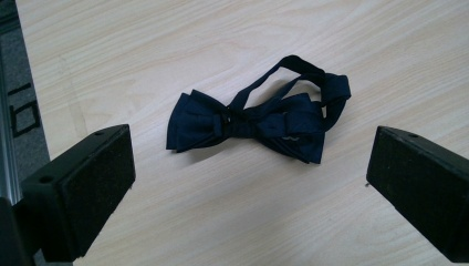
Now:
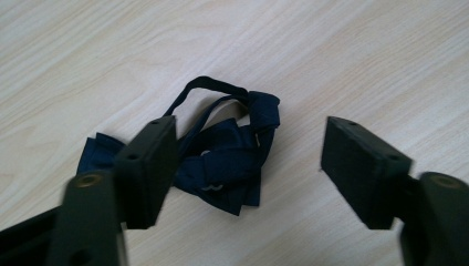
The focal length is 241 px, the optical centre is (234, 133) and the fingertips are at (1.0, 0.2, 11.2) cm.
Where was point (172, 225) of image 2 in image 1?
[243, 172]
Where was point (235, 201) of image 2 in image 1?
[305, 153]
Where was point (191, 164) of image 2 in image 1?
[275, 119]
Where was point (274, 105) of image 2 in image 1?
[346, 83]
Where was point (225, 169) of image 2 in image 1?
[302, 125]
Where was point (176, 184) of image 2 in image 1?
[257, 134]
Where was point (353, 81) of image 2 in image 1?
[401, 82]
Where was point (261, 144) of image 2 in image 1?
[329, 115]
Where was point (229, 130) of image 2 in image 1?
[302, 102]
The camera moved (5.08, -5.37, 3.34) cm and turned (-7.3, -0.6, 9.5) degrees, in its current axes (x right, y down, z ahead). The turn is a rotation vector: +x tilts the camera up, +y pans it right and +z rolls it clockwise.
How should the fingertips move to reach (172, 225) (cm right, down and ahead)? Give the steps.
Same point in image 1: (243, 172)
Lens distortion: small
Corrected for the turn = (243, 172) rotated by (7.3, 0.6, -9.5) degrees = (249, 139)
Disparity in y = 139 - 225 = -86 px
Pixels from centre = 139 - 133 = 6 px
Depth = (focal length * move down - pixels from centre * move ahead) / disparity = (241 * (-5.37) - 6 * 3.34) / (-86) = (-1294.17 - 20.04) / (-86) = -1314.21 / (-86) = 15.3 cm
Right of the camera = (x - centre x) * depth / focal length = (172 - 234) * 15.3 / 241 = -3.9 cm
Down from the camera = (y - centre y) * depth / focal length = (225 - 133) * 15.3 / 241 = 5.8 cm
From the fingertips = (right, down, depth) - fingertips = (-3.9, 5.8, 15.3) - (1.0, 0.2, 11.2) = (-4.9, 5.6, 4.1) cm
Between the fingers? no
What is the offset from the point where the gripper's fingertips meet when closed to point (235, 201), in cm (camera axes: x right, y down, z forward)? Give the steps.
Same point in image 1: (305, 153)
Lens distortion: small
Corrected for the turn = (305, 153) rotated by (7.3, 0.6, -9.5) degrees = (308, 110)
Disparity in y = 110 - 201 = -91 px
Pixels from centre = 110 - 133 = -23 px
Depth = (focal length * move down - pixels from centre * move ahead) / disparity = (241 * (-5.37) - (-23) * 3.34) / (-91) = (-1294.17 - (-76.82)) / (-91) = -1217.35 / (-91) = 13.4 cm
Right of the camera = (x - centre x) * depth / focal length = (235 - 234) * 13.4 / 241 = 0.1 cm
Down from the camera = (y - centre y) * depth / focal length = (201 - 133) * 13.4 / 241 = 3.8 cm
From the fingertips = (right, down, depth) - fingertips = (0.1, 3.8, 13.4) - (1.0, 0.2, 11.2) = (-0.9, 3.6, 2.2) cm
Between the fingers? no
